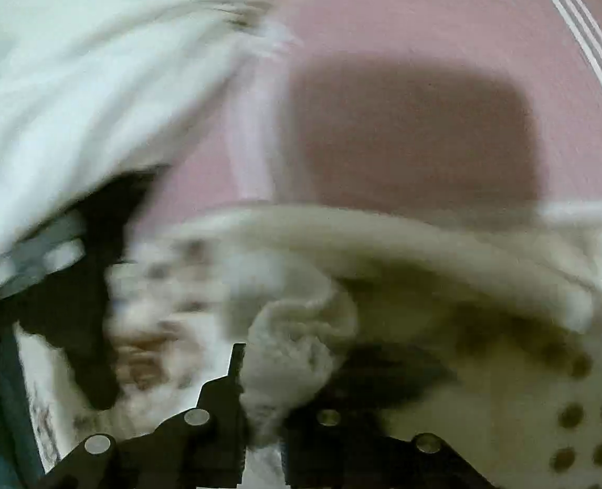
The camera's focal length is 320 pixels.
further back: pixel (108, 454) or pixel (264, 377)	pixel (264, 377)
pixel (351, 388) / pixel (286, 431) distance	1 inch
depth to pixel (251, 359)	3 inches
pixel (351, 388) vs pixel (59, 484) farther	pixel (351, 388)
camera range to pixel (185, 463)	2 inches
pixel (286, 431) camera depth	3 inches
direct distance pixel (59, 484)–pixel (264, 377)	2 inches
